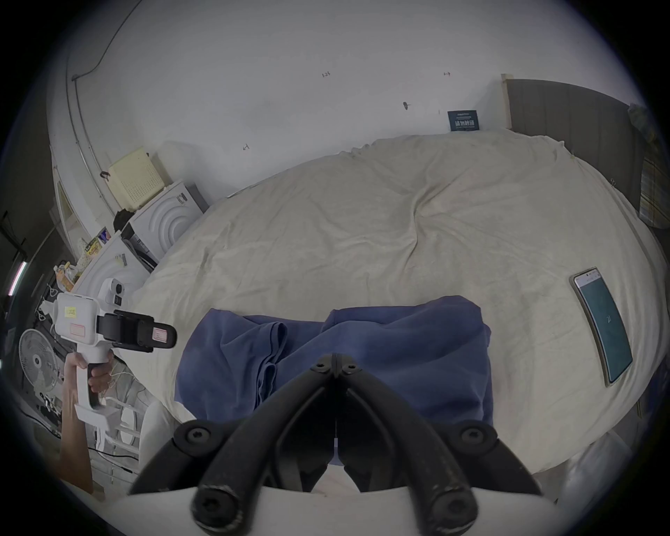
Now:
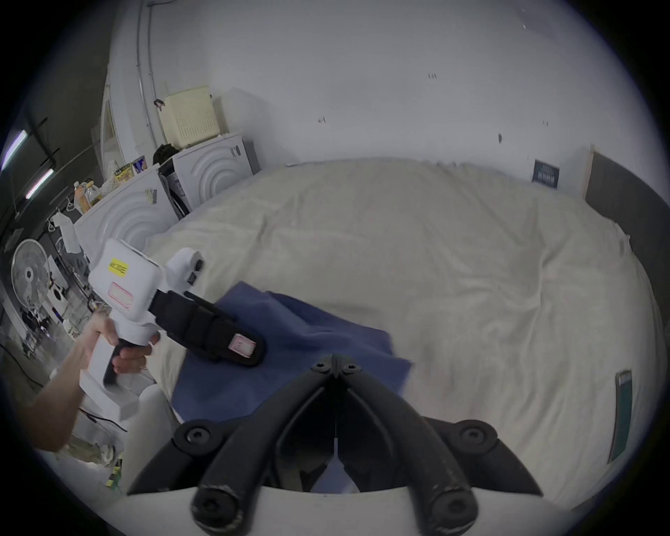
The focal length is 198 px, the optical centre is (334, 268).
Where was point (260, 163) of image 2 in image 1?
[207, 202]
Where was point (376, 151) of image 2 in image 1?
[299, 158]
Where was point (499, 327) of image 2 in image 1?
[368, 271]
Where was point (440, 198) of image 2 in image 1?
[339, 183]
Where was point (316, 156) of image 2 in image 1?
[252, 180]
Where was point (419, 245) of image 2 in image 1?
[308, 230]
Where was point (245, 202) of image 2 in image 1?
[195, 241]
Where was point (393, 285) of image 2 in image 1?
[283, 267]
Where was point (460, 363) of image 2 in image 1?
[327, 309]
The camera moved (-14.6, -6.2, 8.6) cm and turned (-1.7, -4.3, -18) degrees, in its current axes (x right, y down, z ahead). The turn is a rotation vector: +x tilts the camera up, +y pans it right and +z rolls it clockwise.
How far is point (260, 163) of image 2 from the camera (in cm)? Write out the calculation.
Match in image 1: (207, 202)
Lens distortion: too large to triangulate
Estimated depth ≈ 136.7 cm
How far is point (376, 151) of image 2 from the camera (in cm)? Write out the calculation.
Match in image 1: (299, 158)
Lens distortion: too large to triangulate
Estimated depth ≈ 96.3 cm
